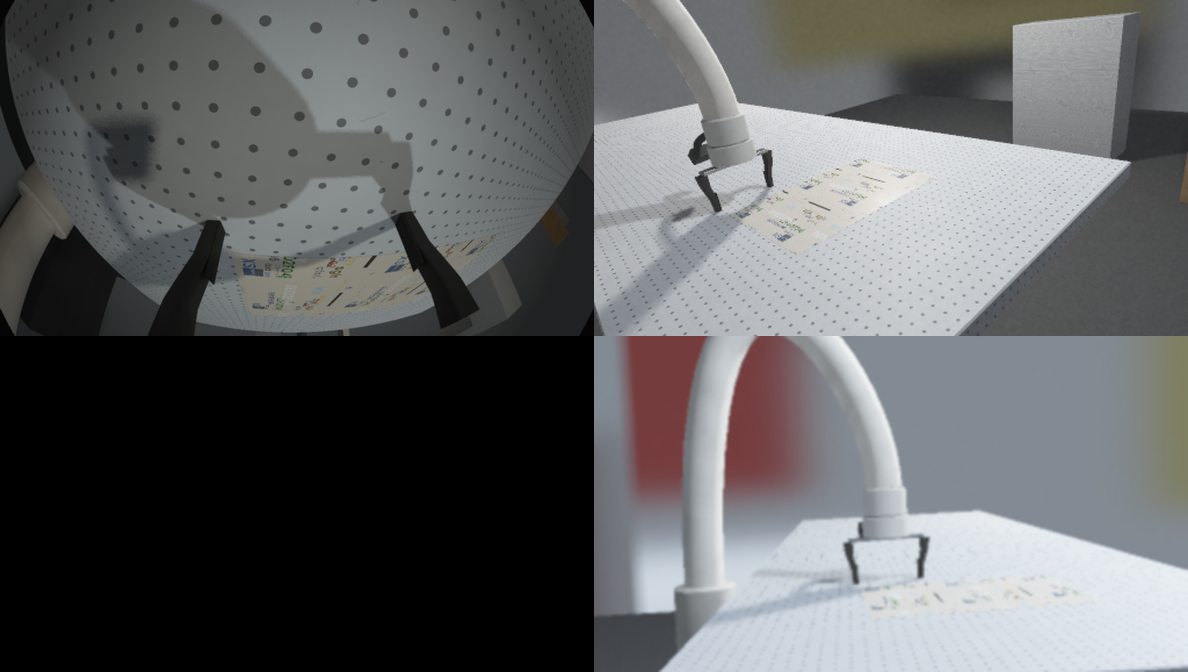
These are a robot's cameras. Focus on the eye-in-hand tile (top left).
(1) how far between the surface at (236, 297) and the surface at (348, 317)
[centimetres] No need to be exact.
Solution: Around 23 centimetres
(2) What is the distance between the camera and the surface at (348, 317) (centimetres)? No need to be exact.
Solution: Around 29 centimetres
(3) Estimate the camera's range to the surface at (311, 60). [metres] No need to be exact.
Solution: Around 0.06 metres
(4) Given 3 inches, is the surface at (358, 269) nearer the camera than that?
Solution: No
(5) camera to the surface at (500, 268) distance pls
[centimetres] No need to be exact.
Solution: Around 127 centimetres
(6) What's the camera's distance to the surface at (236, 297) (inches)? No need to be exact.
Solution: Around 8 inches
